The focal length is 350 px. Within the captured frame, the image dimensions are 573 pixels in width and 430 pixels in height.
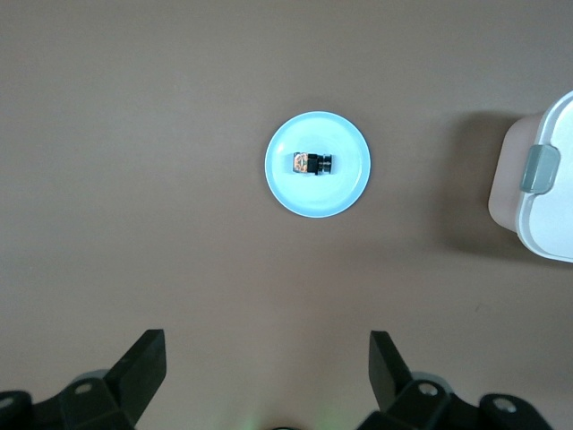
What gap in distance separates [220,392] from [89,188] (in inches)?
19.12

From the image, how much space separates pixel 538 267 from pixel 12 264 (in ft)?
3.354

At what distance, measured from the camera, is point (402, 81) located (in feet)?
1.966

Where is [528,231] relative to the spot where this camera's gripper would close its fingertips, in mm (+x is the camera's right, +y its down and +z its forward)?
(345, -44, 317)

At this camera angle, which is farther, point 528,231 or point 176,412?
point 176,412

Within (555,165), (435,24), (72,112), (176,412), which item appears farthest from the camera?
(176,412)

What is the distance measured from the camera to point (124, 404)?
0.382 ft

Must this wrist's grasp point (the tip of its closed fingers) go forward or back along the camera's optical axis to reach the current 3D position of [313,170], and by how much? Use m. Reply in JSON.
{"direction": "forward", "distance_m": 0.438}

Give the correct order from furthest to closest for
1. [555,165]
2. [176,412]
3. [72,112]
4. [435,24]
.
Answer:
[176,412]
[72,112]
[435,24]
[555,165]

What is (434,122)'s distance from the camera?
60.9 centimetres

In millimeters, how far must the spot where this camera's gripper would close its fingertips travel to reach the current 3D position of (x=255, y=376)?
605

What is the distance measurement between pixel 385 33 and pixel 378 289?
45.8cm

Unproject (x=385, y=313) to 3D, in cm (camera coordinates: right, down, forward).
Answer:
(18.6, 18.3, 67.2)

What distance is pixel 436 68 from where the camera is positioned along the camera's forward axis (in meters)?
0.593

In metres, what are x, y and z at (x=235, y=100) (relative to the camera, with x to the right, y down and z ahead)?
(-0.095, -0.210, 0.617)

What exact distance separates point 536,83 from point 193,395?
87.6 centimetres

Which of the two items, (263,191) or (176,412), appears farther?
(176,412)

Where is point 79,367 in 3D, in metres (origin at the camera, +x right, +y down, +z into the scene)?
(-0.440, 0.312, 0.721)

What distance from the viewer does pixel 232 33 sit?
59.8 cm

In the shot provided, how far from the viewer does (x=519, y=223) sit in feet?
1.595

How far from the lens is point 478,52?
0.586 metres

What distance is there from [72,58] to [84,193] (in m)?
0.241

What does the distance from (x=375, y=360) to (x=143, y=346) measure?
0.302 feet

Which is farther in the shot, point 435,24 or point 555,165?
point 435,24

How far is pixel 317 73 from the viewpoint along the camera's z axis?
1.980ft

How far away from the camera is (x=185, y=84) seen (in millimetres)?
616

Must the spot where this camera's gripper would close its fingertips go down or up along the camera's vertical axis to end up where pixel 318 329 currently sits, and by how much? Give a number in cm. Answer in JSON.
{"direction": "down", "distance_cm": 15.5}
